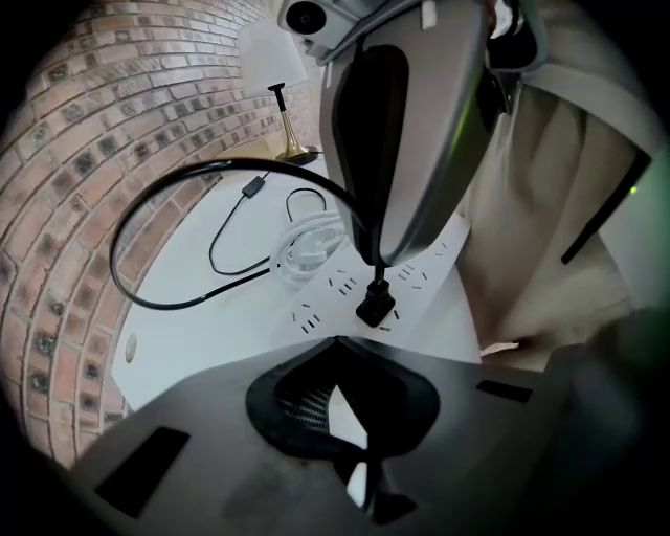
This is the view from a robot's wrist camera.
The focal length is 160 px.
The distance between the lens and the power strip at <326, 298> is 0.128m.
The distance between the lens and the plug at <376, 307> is 0.104m.
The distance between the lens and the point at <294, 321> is 0.121m.
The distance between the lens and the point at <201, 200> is 0.396m.
